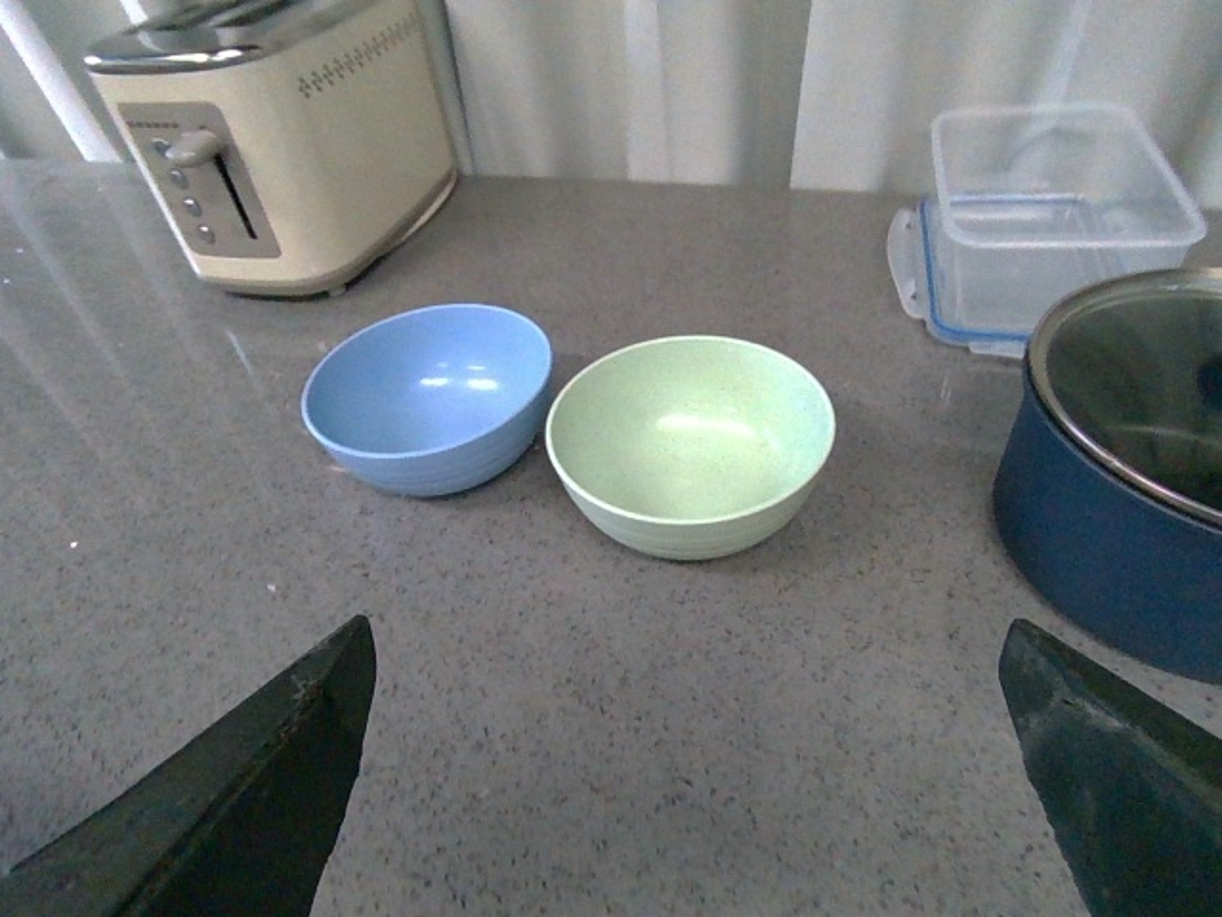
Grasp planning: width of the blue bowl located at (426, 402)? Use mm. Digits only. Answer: 126
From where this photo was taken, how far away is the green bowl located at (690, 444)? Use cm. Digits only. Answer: 40.6
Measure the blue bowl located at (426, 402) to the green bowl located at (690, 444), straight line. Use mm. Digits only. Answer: 157
